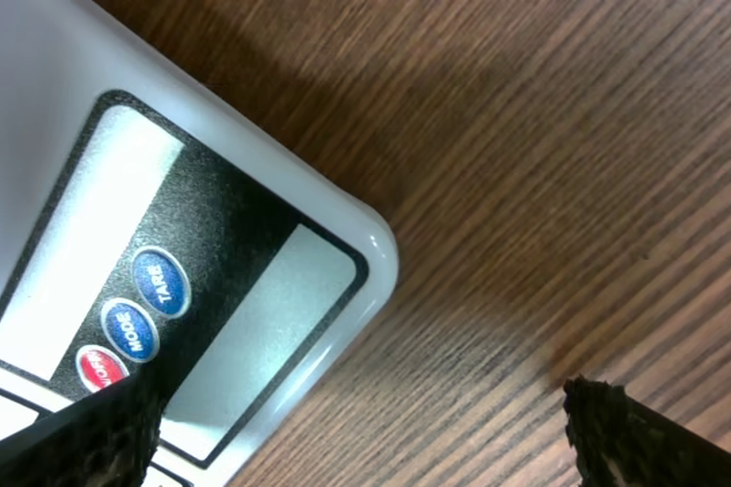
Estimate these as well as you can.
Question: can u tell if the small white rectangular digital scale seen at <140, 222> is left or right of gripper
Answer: left

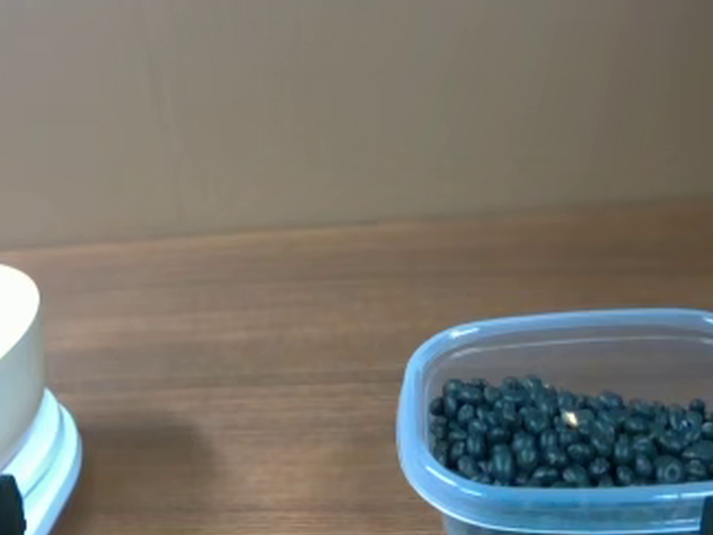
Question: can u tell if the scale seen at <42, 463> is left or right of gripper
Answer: left

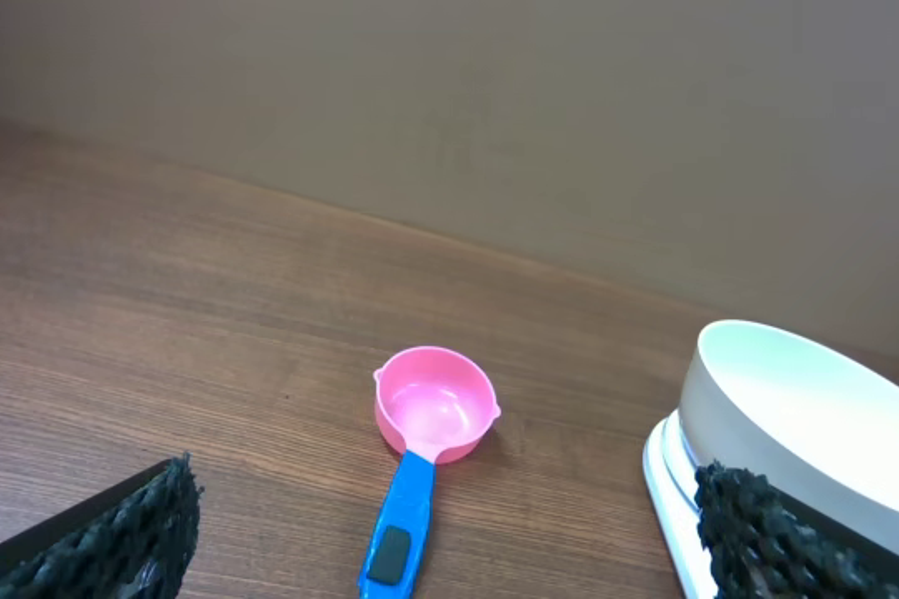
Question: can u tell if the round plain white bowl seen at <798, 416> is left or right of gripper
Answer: right

